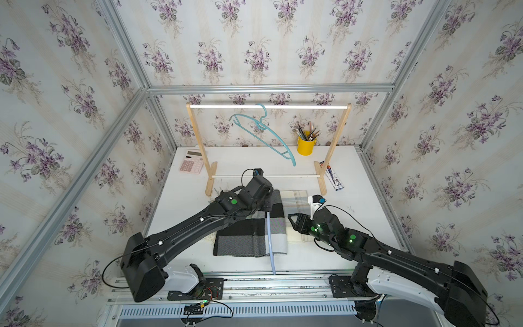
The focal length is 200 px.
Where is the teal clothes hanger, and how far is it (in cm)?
(283, 154), 82.1 cm
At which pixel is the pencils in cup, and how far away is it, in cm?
(313, 133), 114.1 cm
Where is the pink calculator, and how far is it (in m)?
(192, 162), 1.129 m
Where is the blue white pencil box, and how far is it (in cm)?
(337, 184), 104.5 cm
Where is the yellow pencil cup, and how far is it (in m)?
(305, 148), 1.167 m
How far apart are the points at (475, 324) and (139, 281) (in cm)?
68.4
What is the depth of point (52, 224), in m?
0.51
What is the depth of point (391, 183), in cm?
103.7
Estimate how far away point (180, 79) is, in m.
0.96
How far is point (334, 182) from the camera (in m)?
1.05
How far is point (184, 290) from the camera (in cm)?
60.3
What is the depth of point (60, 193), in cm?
56.8
